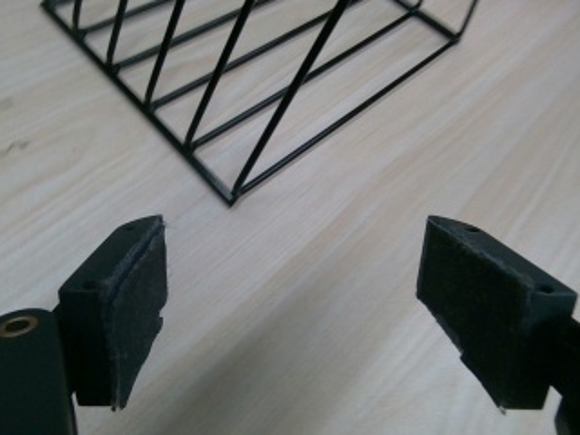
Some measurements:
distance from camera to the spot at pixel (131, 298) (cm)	7
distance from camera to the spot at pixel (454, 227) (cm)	9
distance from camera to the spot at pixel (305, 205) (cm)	18
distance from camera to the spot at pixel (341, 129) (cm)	21
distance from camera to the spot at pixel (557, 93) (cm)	25
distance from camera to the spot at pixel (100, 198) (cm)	16
